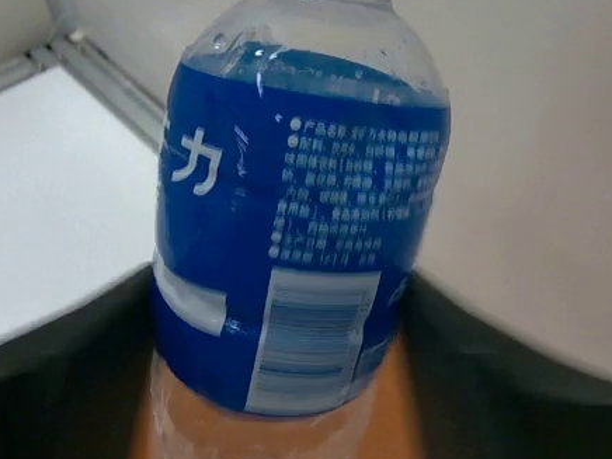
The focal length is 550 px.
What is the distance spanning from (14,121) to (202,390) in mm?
619

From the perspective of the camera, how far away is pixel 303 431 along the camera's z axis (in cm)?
13.6

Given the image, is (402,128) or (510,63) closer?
(402,128)

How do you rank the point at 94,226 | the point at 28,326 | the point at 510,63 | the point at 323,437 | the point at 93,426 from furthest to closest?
the point at 94,226
the point at 510,63
the point at 323,437
the point at 93,426
the point at 28,326

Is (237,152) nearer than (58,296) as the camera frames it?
Yes

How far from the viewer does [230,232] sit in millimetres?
114

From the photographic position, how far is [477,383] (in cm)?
10.0

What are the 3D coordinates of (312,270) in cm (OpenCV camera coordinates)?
(0.1, 0.8, 11.6)

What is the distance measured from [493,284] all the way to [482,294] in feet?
0.065

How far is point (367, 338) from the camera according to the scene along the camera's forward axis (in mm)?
130

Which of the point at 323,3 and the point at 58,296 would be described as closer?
the point at 323,3

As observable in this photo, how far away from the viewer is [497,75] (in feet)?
1.012

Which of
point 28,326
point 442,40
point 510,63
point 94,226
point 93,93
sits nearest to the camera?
point 28,326

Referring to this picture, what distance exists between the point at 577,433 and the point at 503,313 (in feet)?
1.253

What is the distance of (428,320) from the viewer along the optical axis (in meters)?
0.122

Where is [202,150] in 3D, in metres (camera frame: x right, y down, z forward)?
(-0.021, -0.016, 0.111)

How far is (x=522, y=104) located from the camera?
0.307 metres

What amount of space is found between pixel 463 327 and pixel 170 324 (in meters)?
0.067

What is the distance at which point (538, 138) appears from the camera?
1.026ft

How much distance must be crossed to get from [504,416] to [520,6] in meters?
0.247

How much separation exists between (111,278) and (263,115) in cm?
5.5

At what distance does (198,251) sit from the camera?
0.119 metres

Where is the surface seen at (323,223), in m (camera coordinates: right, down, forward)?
(0.004, -0.001, 0.112)
